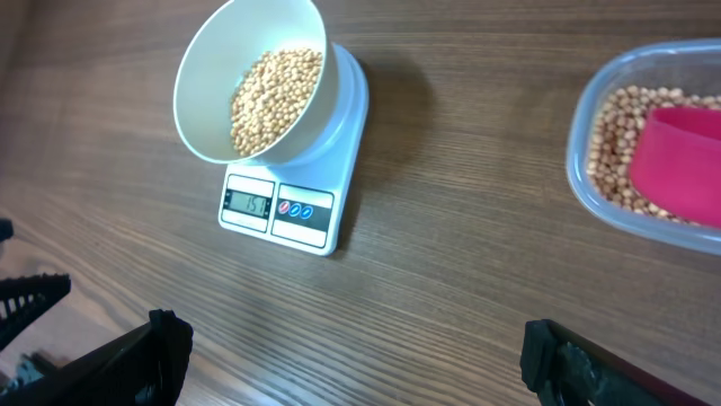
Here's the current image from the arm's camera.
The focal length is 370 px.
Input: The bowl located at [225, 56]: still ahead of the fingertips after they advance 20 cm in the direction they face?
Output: yes
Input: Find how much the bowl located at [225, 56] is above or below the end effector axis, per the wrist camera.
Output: up 5.2 cm
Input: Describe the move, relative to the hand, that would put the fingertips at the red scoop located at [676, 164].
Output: right 16.8 cm; up 1.0 cm; forward 11.2 cm
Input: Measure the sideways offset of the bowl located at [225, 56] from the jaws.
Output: left 13.8 cm
